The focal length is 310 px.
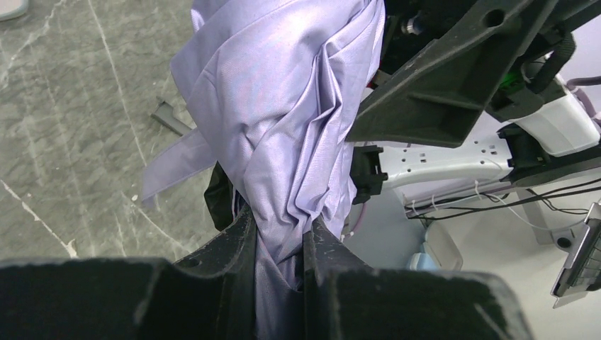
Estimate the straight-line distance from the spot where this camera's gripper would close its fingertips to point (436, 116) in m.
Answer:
0.093

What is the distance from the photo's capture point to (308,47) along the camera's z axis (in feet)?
0.338

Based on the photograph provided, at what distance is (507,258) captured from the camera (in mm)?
836

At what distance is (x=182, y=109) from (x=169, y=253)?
20.9 cm

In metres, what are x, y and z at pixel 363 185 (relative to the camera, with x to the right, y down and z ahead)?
(0.099, 0.021, 0.480)

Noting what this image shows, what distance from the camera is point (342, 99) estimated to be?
10.9 cm

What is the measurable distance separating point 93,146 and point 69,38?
14.5 cm

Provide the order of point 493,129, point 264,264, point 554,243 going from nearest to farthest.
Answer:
point 264,264, point 493,129, point 554,243

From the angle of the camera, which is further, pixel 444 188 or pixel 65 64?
pixel 444 188

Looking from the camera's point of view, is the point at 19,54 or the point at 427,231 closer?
the point at 19,54

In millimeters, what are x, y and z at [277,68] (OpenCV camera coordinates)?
(-7, -34, 99)

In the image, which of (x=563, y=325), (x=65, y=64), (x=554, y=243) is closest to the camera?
(x=65, y=64)

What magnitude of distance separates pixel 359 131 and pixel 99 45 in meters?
0.419

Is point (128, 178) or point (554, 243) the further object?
point (554, 243)

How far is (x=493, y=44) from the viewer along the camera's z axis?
0.146 m

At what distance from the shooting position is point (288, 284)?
9.7cm

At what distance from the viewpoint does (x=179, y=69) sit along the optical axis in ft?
0.364

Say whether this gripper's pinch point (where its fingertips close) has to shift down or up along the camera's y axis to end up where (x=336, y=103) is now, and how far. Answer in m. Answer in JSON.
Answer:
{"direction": "up", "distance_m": 0.041}

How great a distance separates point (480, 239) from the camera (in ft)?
2.865

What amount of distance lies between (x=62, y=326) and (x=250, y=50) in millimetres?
87

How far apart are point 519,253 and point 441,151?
0.562m

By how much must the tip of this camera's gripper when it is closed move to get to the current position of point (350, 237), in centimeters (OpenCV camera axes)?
(10.9, 11.6, 47.3)

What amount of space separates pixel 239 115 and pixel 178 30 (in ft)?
1.593

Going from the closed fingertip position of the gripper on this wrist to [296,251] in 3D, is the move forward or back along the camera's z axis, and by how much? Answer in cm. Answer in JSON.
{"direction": "back", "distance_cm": 4.5}

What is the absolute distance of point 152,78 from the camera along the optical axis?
1.431ft

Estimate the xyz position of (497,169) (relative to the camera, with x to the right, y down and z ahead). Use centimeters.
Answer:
(29.5, -0.3, 45.4)

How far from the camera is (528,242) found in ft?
2.626
